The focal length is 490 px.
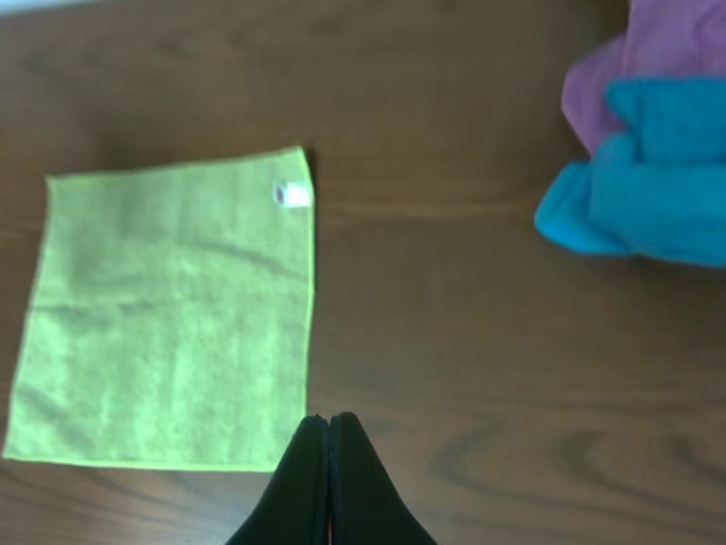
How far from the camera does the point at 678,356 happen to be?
1.303 ft

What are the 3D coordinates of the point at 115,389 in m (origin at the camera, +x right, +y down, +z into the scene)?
(-0.235, 0.111, 0.447)

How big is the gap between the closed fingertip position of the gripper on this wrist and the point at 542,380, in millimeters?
347

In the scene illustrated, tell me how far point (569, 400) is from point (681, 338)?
9.9cm

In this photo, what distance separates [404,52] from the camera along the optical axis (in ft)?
1.706

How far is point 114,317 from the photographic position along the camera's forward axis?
0.470 m

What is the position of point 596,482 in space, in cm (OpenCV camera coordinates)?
(17.2, 15.5, 37.7)

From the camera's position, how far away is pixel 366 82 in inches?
20.28

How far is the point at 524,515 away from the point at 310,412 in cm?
18.1

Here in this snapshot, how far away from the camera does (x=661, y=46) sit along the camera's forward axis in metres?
0.437

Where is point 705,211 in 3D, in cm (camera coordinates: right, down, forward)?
(24.7, -4.5, 37.5)

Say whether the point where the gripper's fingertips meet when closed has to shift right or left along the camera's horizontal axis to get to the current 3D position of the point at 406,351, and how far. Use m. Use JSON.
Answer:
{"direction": "right", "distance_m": 0.044}

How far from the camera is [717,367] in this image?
1.285 feet

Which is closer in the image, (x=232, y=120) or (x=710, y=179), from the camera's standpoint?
(x=710, y=179)

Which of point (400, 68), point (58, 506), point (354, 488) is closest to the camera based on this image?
point (354, 488)

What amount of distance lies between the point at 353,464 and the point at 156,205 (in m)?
0.493

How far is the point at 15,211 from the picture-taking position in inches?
20.75

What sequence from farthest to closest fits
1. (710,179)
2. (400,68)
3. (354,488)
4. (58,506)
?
(400,68) → (58,506) → (710,179) → (354,488)

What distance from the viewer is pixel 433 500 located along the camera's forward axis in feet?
1.267

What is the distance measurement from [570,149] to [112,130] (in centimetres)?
48.8

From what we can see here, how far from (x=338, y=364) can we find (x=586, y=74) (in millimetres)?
344

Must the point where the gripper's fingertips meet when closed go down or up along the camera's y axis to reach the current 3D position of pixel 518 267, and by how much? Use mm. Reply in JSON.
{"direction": "up", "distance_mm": 39}

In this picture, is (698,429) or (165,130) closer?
(698,429)

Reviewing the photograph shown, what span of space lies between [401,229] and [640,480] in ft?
0.880

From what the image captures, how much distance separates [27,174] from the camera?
1.774 ft

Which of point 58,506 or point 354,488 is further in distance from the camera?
point 58,506

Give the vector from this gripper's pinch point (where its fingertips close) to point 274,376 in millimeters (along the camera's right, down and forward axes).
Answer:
(-71, 57, 337)
